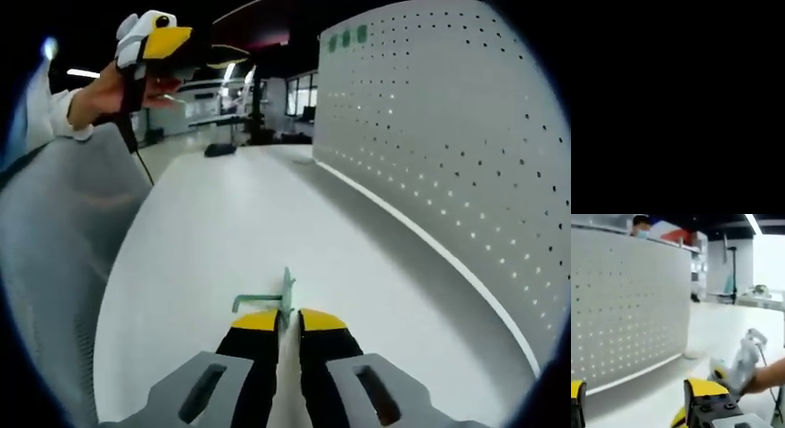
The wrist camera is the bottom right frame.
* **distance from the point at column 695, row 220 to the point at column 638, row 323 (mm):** 4496
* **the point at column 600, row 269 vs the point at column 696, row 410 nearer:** point at column 696, row 410
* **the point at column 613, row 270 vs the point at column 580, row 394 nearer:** point at column 580, row 394
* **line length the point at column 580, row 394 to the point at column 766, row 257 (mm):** 5683
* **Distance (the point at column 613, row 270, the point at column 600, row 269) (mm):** 32
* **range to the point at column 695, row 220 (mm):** 4000
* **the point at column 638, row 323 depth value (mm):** 422
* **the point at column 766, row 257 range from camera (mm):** 4569
